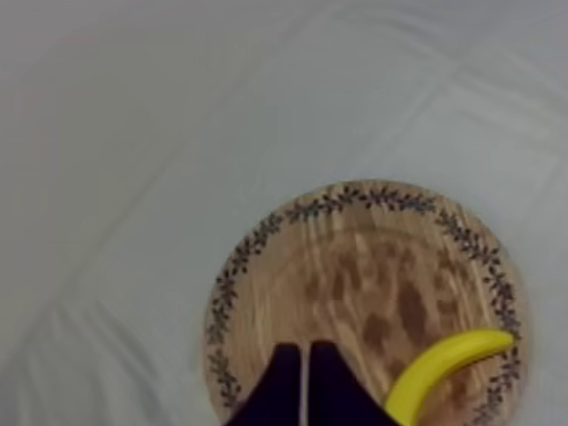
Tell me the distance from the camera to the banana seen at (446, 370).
Approximately 45.5 centimeters
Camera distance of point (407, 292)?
Approximately 51.1 centimeters
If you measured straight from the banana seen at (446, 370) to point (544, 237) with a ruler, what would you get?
Approximately 17.0 centimeters
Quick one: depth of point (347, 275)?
Approximately 53.7 centimeters
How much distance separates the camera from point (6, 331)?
Approximately 53.7 centimeters
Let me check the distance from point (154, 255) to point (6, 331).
Approximately 21.0 centimeters
